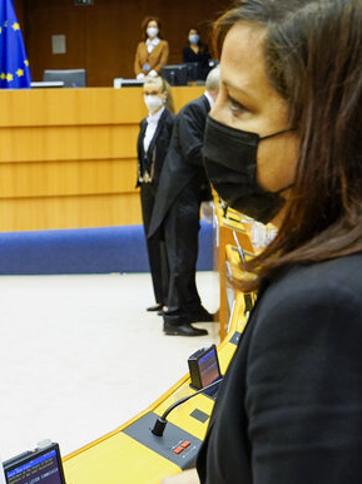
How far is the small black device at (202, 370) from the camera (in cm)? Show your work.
Opposite edges: (203, 347), (213, 396)
Physical span across the view ≈ 11.9 cm
Span in pixels = √((213 - 203)² + (396 - 347)²) = 50 px
Focal length ≈ 780 px
Depth = focal length × physical span / span in pixels = 780 × 11.9 / 50 = 185.6 cm
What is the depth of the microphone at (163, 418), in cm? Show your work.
Opposite edges: (153, 434), (221, 376)
Physical span across the view ≈ 18.8 cm
Span in pixels = √((221 - 153)² + (434 - 376)²) = 89 px
Depth = focal length × physical span / span in pixels = 780 × 18.8 / 89 = 164.8 cm
